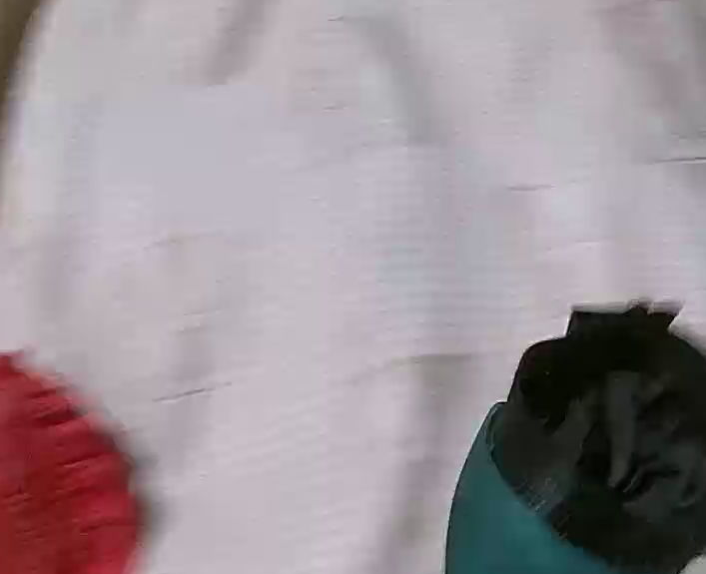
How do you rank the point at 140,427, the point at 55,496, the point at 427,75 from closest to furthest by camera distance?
the point at 55,496 < the point at 140,427 < the point at 427,75

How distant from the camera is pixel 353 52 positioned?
477mm

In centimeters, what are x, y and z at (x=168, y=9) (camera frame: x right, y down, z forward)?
(-16.7, -25.0, 48.4)

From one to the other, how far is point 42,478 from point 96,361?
98mm

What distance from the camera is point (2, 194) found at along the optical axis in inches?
17.94

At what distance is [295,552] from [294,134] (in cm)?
29.8

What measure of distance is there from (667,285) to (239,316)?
0.325m

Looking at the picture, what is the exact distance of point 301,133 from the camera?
462 millimetres

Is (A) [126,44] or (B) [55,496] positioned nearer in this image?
(B) [55,496]

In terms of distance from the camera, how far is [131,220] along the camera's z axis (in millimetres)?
453

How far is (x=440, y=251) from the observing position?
431mm

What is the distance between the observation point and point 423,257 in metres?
0.429

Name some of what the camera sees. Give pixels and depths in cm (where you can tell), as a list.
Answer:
- black ribbed cuff (638, 451)
- cream quilt (289, 132): 46.3 cm

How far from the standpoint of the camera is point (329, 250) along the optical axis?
1.429 ft

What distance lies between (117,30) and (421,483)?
0.452 metres

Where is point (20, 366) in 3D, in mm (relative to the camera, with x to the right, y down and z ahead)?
(-233, 35, 385)

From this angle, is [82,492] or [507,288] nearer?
[82,492]

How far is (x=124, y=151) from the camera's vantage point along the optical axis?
0.465 m
